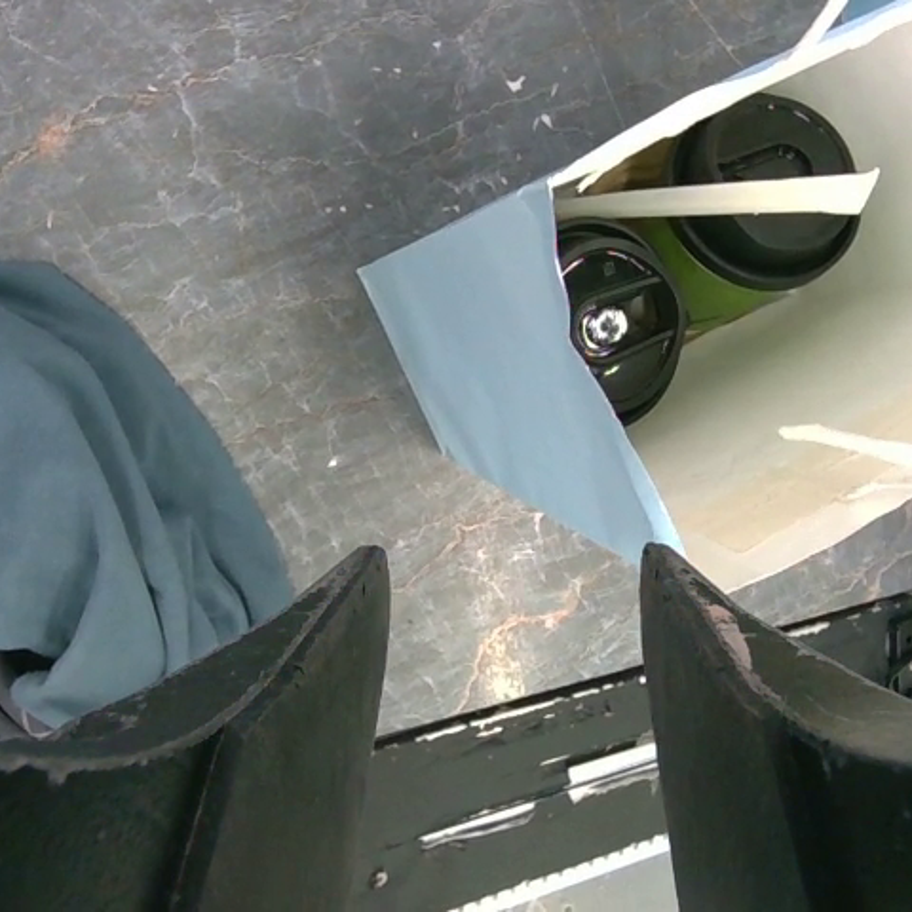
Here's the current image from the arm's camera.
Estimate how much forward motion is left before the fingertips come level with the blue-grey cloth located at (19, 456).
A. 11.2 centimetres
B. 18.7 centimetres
A

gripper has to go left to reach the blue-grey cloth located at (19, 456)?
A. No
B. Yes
B

